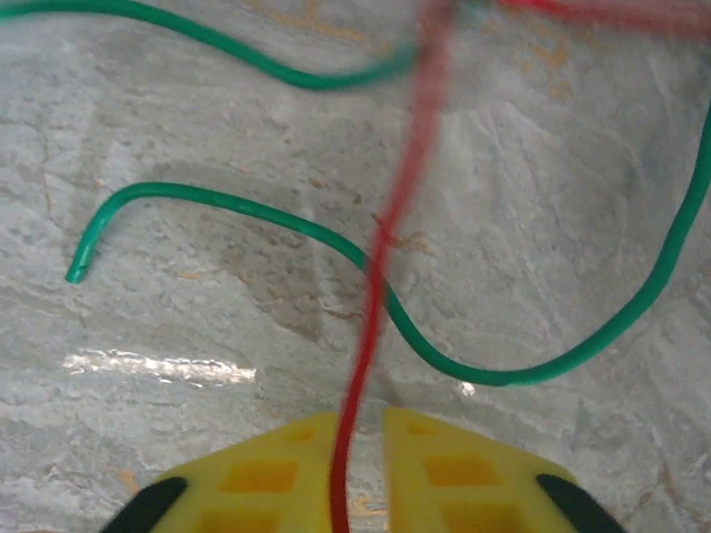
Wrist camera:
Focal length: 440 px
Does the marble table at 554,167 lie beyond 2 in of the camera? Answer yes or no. yes
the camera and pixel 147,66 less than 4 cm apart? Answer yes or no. no
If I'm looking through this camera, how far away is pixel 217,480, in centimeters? 6.5 cm
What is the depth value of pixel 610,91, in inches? 3.6 in
